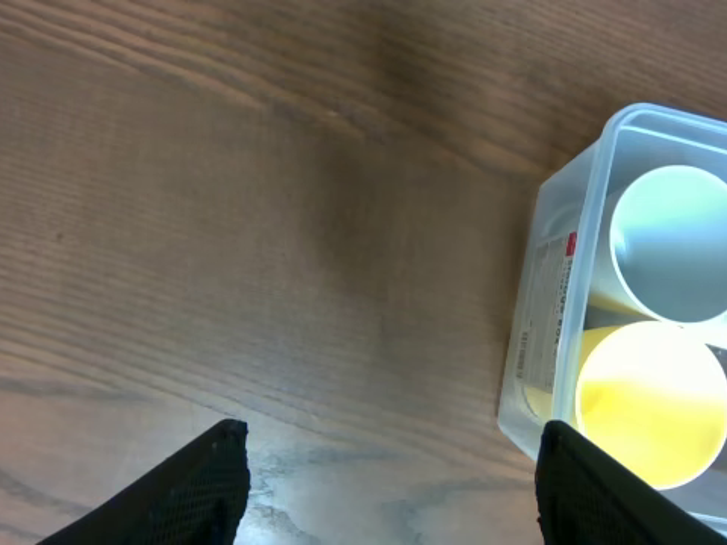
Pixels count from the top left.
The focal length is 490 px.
Query: How far must the jaws travel forward to reach the level of the yellow cup in cm? Digits only.
Result: 12.4
Query: What is the lateral distance, with direction, from the gripper tips to the yellow cup in cm? Digits only. Use signs: + is right.
Result: 13.6
